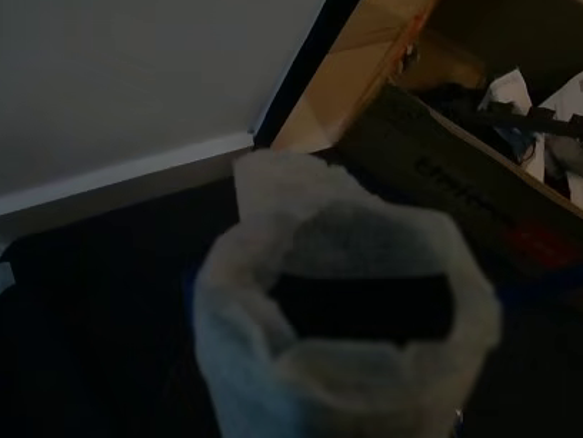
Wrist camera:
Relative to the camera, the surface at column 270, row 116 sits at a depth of 612 mm.
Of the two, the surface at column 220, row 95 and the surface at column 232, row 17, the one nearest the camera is the surface at column 232, row 17.
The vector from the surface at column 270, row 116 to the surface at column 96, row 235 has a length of 234 mm.
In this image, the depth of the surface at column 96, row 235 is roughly 639 mm.
